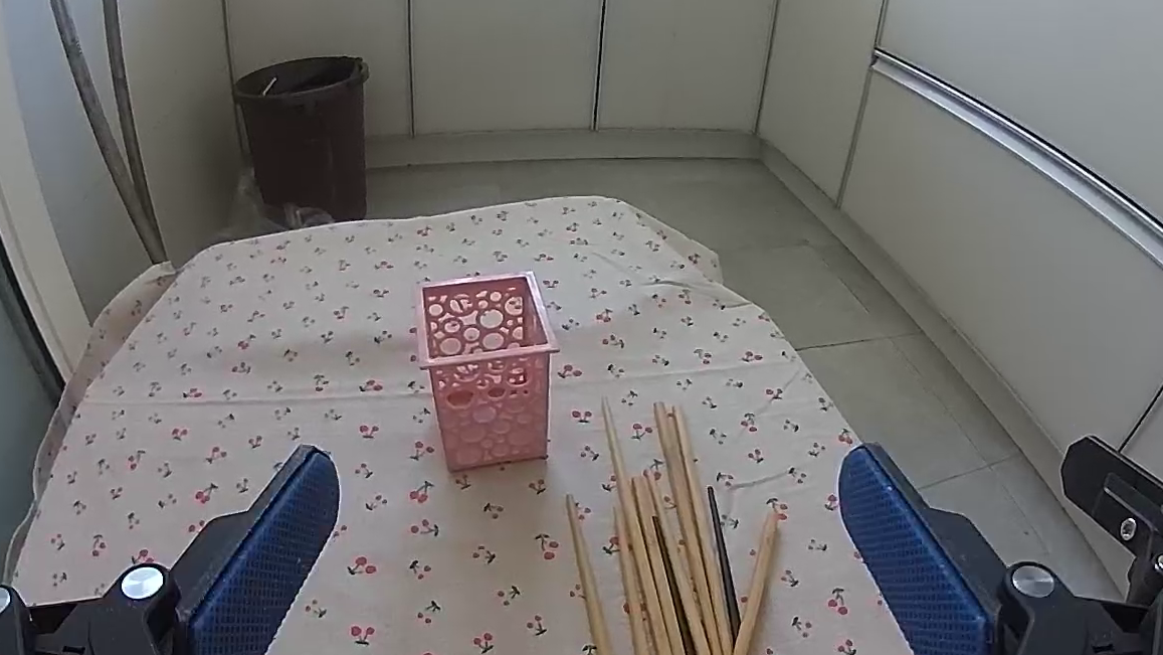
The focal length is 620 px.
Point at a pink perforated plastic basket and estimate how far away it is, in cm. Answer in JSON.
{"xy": [466, 361], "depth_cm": 33.0}
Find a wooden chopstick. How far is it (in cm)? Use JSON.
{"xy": [622, 525], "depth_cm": 36.0}
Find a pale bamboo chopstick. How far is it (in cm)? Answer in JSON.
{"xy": [768, 534], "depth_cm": 35.0}
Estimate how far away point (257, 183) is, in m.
1.02
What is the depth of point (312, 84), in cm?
110.1
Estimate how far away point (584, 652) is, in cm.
28.8
